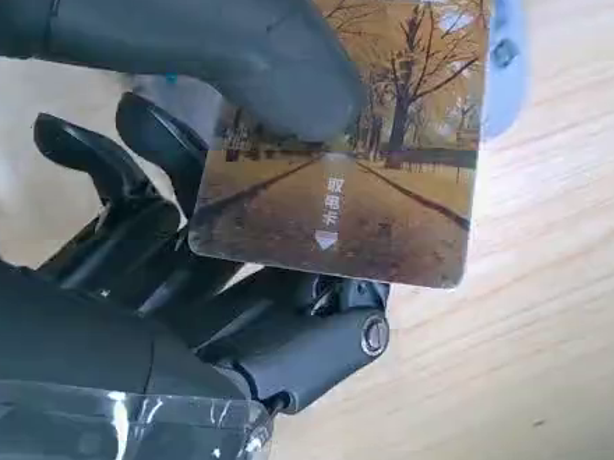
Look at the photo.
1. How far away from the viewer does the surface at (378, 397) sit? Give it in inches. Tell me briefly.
About 11.3 inches.
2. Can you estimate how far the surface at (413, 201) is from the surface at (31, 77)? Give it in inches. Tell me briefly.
About 5.7 inches, straight-line.
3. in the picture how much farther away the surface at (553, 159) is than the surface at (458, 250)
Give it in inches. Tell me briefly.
5.0 inches farther.
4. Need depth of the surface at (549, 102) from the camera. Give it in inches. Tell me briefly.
Depth: 9.1 inches.
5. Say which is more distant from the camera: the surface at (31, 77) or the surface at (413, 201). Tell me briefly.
The surface at (31, 77) is farther.
